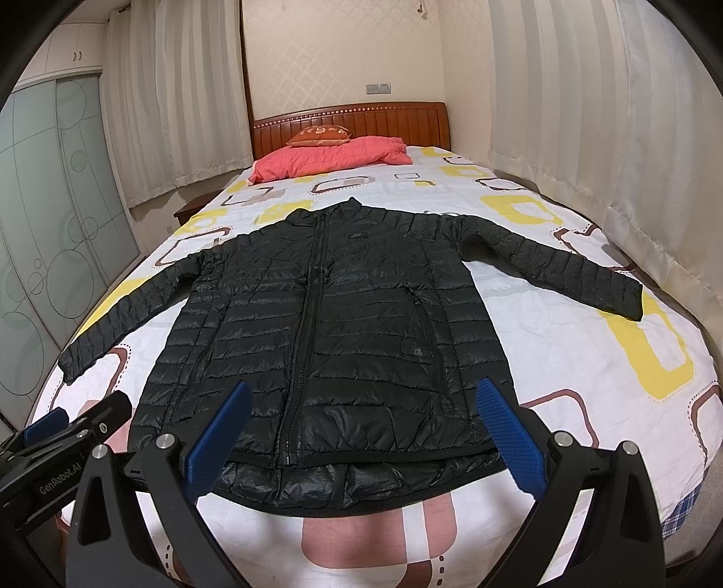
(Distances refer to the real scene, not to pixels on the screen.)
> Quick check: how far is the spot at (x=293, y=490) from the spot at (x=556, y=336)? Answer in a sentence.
It comes to 406 millimetres.
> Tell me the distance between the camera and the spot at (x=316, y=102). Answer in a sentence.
I'd estimate 1583 millimetres.
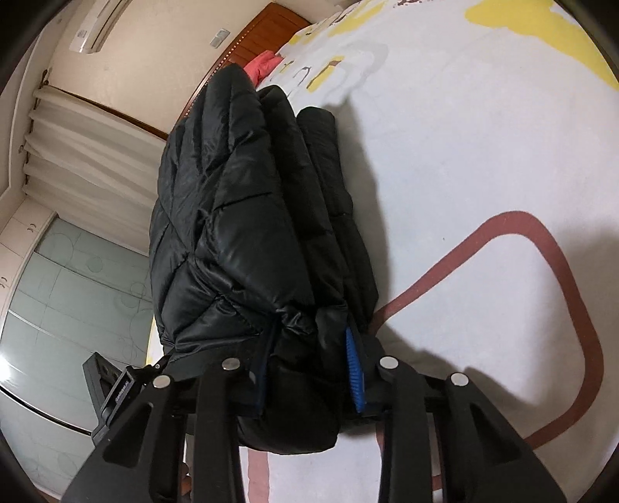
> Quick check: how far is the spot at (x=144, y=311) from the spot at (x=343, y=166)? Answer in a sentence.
It comes to 2669 millimetres.
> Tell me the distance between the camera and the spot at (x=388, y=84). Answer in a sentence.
I'd estimate 144 millimetres.
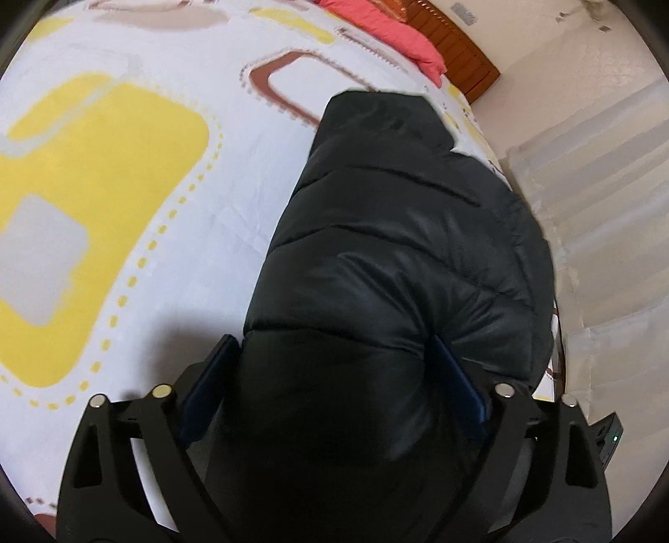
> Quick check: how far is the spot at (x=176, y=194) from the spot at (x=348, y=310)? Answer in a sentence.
It comes to 126 millimetres.
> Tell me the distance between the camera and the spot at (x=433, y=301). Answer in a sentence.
I'd estimate 110 millimetres.
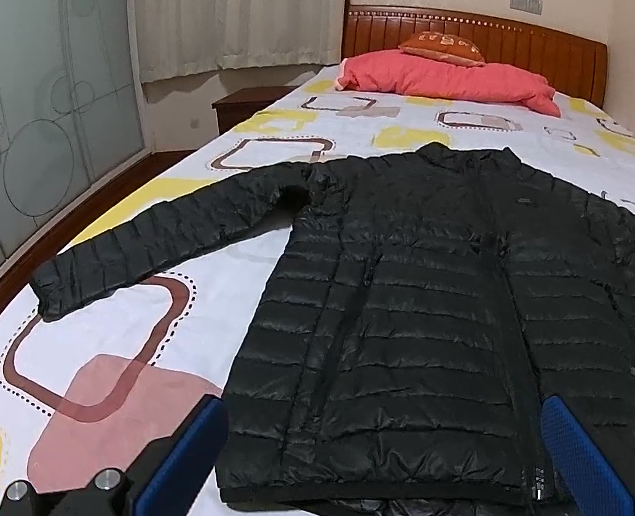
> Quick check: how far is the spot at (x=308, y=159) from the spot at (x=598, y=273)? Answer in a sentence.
It comes to 609 millimetres.
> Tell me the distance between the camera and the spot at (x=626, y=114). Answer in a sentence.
I'd estimate 1245 millimetres.
